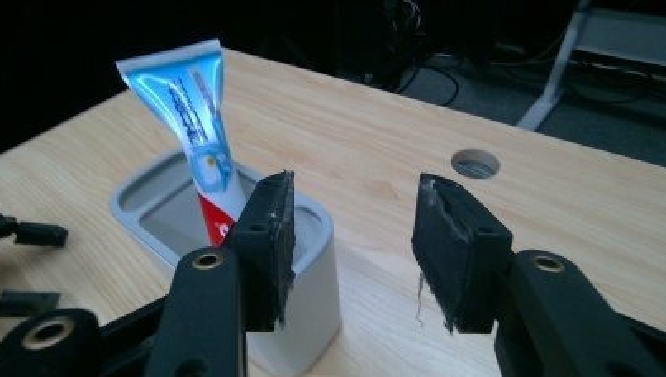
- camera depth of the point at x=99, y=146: 18.7 inches
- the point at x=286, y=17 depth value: 60.5 inches
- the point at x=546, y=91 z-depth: 59.8 inches
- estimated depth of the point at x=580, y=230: 12.5 inches
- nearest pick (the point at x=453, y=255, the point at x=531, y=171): the point at x=453, y=255
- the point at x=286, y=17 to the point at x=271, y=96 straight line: 46.3 inches
